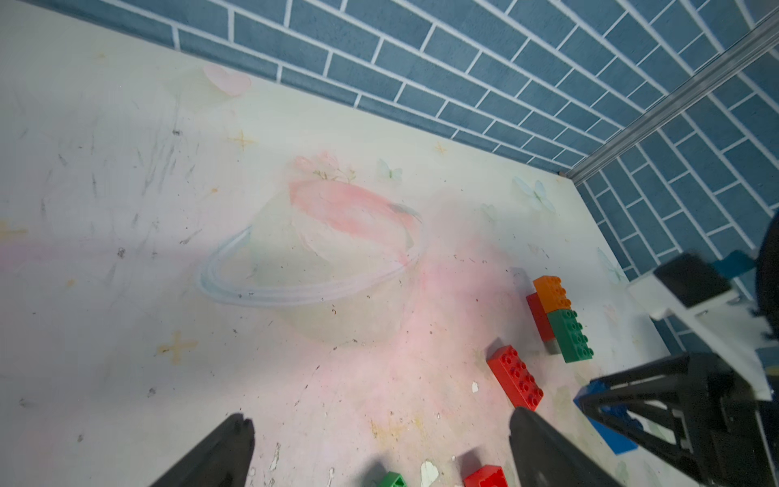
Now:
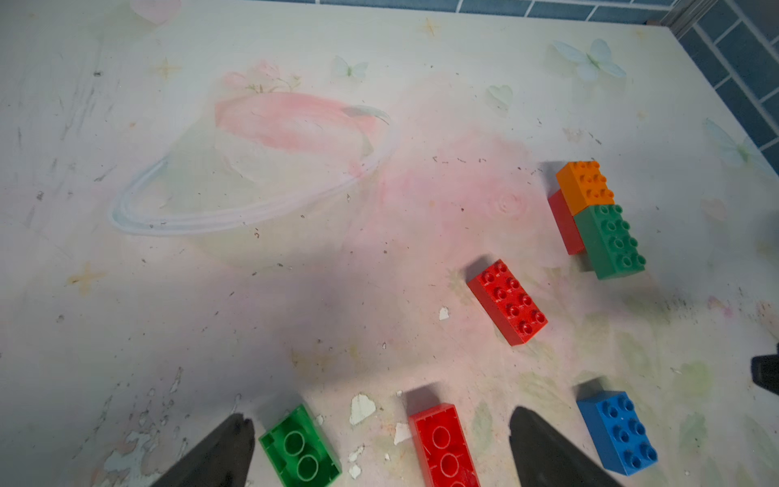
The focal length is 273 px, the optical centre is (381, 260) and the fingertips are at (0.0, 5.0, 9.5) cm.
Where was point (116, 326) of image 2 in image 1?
[212, 401]
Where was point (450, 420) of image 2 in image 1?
[500, 480]
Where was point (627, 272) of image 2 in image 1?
[583, 359]
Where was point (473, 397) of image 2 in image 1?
[501, 458]
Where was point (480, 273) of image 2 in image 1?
[499, 355]
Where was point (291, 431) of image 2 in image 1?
out of view
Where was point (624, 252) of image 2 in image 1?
[581, 345]
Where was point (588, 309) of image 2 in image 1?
[558, 383]
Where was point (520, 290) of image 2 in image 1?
[526, 370]
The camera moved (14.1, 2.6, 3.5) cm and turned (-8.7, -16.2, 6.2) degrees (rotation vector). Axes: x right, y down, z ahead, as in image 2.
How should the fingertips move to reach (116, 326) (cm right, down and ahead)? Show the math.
Same point in image 1: (212, 401)
Lens distortion: small
Without the rotation = (212, 401) rotated by (8.7, 16.2, -6.2) degrees = (323, 350)
Disparity in x = 323 - 116 = 207 px
Pixels from centre = 323 - 381 = -58 px
Depth = (focal length * move right - pixels from centre * move ahead) / disparity = (273 * 14.1 - (-58) * 3.5) / 207 = (3849.3 - (-203)) / 207 = 4052.3 / 207 = 19.6 cm
Right of the camera ~ -19.0 cm
Down from the camera ~ 4.4 cm
Offset = (right, down, depth) - fingertips = (-19.0, 4.4, 19.6) - (0.0, 5.0, 9.5) = (-19.0, -0.6, 10.1) cm
Would the fingertips close on that exact spot? no
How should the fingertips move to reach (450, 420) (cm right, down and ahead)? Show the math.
Same point in image 1: (500, 480)
Lens distortion: small
Without the rotation = (500, 480) rotated by (8.7, 16.2, -6.2) degrees = (612, 433)
Disparity in x = 612 - 450 = 162 px
Pixels from centre = 612 - 381 = 231 px
Depth = (focal length * move right - pixels from centre * move ahead) / disparity = (273 * 14.1 - 231 * 3.5) / 162 = (3849.3 - 808.5) / 162 = 3040.8 / 162 = 18.8 cm
Right of the camera ~ 4.8 cm
Down from the camera ~ 10.3 cm
Offset = (right, down, depth) - fingertips = (4.8, 10.3, 18.8) - (0.0, 5.0, 9.5) = (4.8, 5.3, 9.3) cm
Would the fingertips close on that exact spot? no
